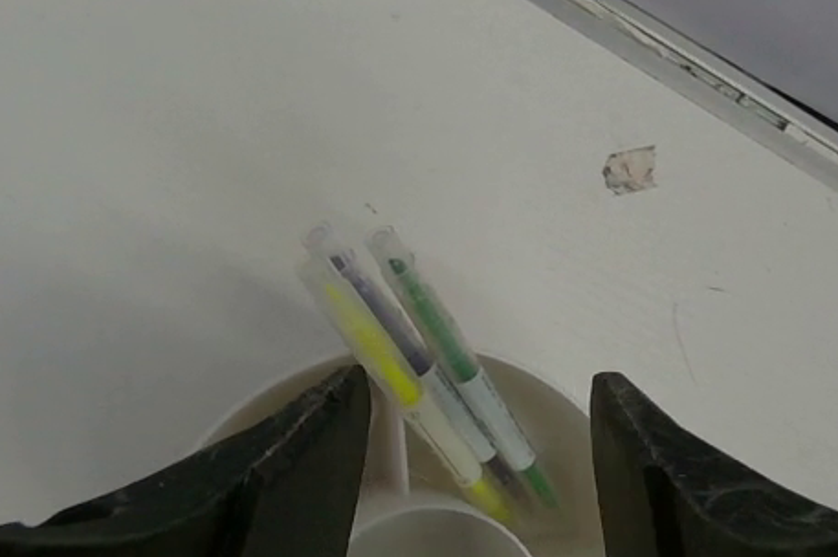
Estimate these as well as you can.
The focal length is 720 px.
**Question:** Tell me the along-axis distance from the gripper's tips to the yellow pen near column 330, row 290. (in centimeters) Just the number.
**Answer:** 2.8

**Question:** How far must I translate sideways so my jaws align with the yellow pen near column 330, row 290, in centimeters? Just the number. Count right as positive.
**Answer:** -3.5

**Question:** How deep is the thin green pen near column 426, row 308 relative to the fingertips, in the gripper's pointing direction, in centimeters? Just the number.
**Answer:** 3.7

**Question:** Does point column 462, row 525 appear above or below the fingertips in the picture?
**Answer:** below

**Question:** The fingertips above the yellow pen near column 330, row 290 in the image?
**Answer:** no

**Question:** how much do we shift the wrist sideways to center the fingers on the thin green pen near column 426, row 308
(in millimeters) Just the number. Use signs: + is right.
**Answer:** -15

